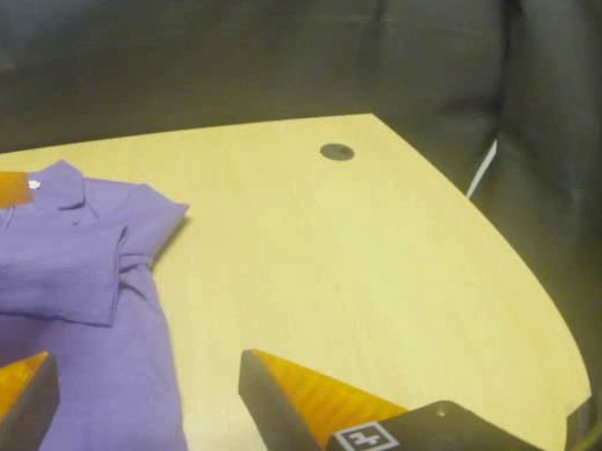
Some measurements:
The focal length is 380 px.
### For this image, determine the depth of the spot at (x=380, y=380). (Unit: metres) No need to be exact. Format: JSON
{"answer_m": 0.28}

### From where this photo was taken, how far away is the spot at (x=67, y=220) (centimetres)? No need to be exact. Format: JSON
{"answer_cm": 38}

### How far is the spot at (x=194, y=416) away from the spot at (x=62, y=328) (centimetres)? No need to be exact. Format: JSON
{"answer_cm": 14}

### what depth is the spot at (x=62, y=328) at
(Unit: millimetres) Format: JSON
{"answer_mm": 262}

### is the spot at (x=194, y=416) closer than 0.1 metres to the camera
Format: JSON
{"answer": false}

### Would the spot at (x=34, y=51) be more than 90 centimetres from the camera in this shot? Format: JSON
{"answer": false}

